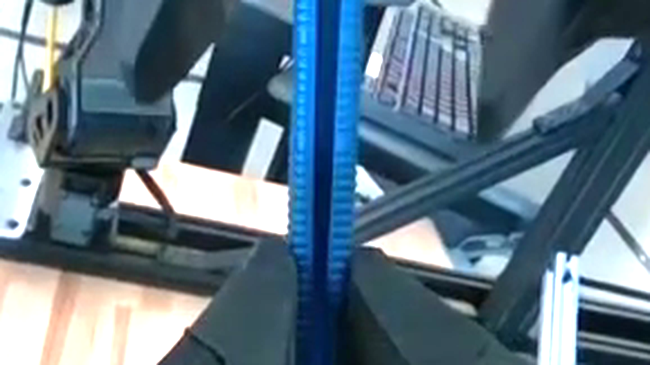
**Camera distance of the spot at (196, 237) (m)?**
0.589 m

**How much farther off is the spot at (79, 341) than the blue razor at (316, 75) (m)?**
0.377 m

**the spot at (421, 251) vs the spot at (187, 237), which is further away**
The spot at (421, 251)

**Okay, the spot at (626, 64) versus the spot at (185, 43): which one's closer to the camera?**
The spot at (185, 43)

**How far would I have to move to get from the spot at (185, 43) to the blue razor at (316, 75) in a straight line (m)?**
0.048 m

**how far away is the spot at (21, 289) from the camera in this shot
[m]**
0.493 m

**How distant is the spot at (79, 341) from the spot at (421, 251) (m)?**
0.352 m

